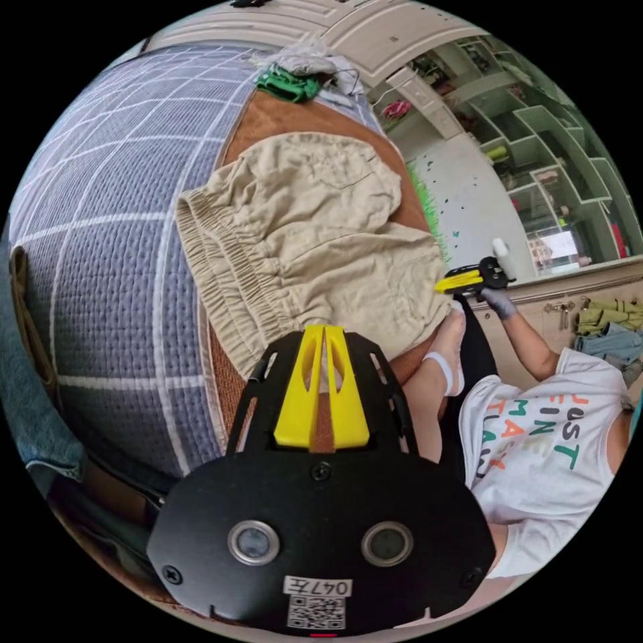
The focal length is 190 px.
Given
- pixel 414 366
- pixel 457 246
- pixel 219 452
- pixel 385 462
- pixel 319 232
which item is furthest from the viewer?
pixel 457 246

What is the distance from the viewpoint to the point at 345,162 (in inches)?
21.60

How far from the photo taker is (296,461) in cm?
5.1

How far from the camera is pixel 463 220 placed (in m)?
1.728

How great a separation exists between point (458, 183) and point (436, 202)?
17.02 inches

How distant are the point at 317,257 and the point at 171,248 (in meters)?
0.293

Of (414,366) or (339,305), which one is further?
(414,366)

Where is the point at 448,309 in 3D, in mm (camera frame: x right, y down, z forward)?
(506, -72, 664)

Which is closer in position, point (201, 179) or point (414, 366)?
point (201, 179)

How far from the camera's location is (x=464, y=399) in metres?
0.586

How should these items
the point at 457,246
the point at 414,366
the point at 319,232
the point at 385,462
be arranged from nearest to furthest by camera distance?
the point at 385,462, the point at 319,232, the point at 414,366, the point at 457,246

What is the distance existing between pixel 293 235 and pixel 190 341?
0.942ft

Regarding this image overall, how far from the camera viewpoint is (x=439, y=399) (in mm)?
518

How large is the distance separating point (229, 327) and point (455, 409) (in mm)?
809

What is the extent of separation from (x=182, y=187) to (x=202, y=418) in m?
0.471

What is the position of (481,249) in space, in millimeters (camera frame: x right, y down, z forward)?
(1866, -911, 1635)

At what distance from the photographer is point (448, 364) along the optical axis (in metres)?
0.575

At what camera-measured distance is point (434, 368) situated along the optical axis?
570 millimetres

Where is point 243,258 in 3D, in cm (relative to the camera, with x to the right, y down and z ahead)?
(-14.3, -12.3, 30.6)

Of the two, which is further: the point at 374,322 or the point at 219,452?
the point at 374,322

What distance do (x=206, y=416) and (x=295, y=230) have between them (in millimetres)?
401

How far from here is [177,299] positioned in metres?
0.265

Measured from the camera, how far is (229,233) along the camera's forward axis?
29.8 cm
